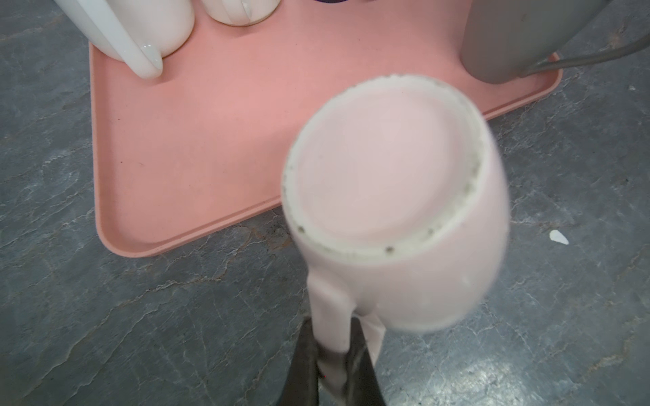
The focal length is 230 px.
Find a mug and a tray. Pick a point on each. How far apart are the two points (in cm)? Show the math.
Mug: at (238, 13), depth ≈ 19.8 cm
Tray: at (195, 133), depth ≈ 18.8 cm
Gap in the image plane ≈ 10.5 cm
Depth gap = 19.8 − 18.8 = 1.0 cm
Distance = √(gap in the image plane² + depth gap²) = √(10.5² + 1.0²) = 10.5 cm
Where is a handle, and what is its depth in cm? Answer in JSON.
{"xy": [143, 58], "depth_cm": 17.0}
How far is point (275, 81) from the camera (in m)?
0.204
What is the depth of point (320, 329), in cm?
7.3
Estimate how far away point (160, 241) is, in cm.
16.0
